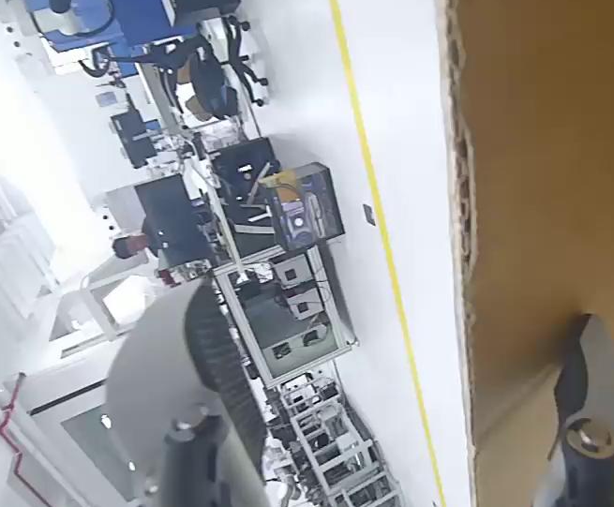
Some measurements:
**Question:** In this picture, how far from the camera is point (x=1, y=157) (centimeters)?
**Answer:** 590.9 centimeters, roughly.

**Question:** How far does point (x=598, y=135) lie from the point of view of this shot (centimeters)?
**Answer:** Roughly 9.1 centimeters from the viewpoint.

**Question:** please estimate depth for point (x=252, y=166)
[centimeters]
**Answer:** Approximately 419.0 centimeters.

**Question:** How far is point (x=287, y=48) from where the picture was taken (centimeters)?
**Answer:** It's roughly 286.7 centimeters from the lens.

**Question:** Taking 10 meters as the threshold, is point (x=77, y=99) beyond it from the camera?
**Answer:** No

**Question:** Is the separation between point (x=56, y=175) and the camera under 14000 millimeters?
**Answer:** Yes

